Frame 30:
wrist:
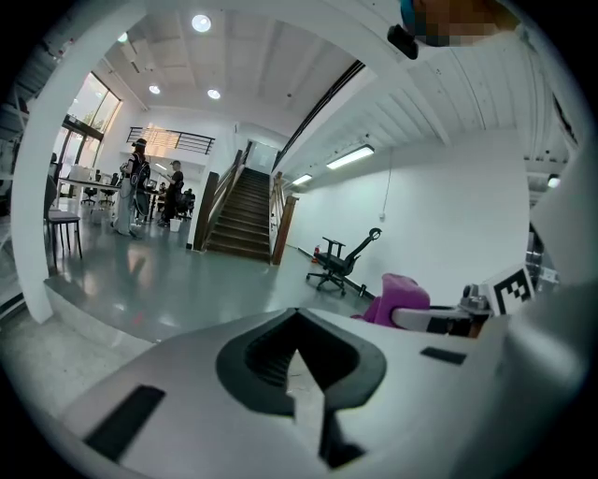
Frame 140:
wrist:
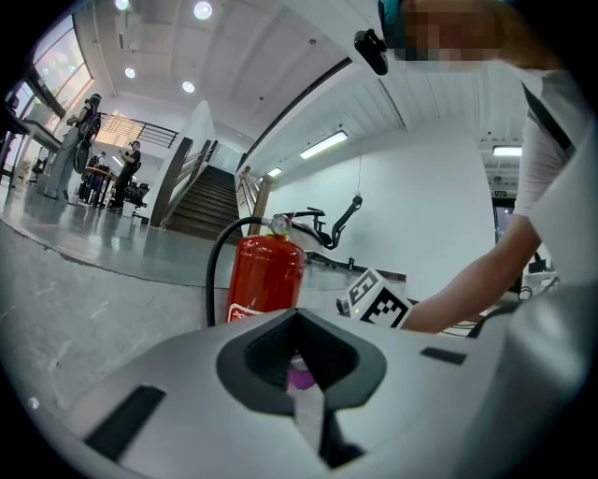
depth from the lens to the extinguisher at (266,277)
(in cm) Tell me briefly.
About 19 cm from the camera.
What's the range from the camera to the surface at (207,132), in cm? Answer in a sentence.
It's about 269 cm away.
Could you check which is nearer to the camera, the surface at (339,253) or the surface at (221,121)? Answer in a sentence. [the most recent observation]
The surface at (339,253) is closer to the camera.
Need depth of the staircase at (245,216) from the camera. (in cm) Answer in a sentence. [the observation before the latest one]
The staircase at (245,216) sits about 310 cm away.
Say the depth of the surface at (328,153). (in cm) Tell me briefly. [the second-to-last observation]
Estimated at 279 cm.
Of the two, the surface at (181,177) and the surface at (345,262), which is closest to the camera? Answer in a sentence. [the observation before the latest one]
The surface at (345,262) is nearer.
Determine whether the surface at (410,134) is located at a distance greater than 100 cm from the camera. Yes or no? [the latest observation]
yes
